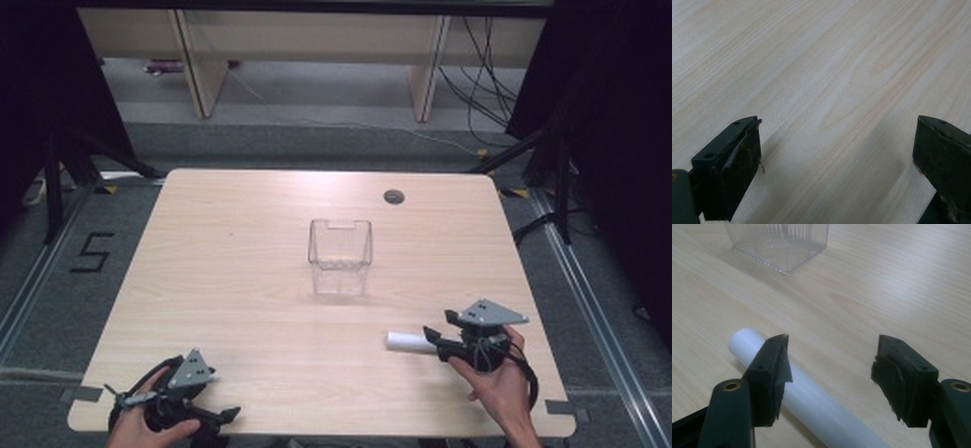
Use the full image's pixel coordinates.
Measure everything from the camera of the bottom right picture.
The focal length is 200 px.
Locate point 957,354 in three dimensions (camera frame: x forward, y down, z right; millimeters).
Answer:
(177, 16, 116)

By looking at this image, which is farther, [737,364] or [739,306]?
[739,306]

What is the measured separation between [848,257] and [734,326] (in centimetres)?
16.2

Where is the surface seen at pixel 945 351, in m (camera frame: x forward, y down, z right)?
(0.178, 0.013, 0.106)

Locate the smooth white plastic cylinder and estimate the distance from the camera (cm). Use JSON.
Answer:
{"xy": [803, 396], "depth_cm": 12.8}

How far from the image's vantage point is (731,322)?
0.19 meters

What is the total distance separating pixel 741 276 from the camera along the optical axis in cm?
22.5

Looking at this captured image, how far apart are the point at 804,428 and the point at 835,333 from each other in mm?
84

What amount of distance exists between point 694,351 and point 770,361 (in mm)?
130

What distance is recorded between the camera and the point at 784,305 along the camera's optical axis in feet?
0.66

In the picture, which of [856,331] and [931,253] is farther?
[931,253]

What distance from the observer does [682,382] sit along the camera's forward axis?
0.15 metres

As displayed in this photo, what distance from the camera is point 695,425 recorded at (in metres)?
0.06

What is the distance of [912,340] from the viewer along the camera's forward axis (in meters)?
0.18

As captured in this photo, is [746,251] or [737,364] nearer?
[737,364]

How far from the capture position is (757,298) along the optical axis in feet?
0.68

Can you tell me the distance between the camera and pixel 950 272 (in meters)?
0.24

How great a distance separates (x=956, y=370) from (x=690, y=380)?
0.21 meters
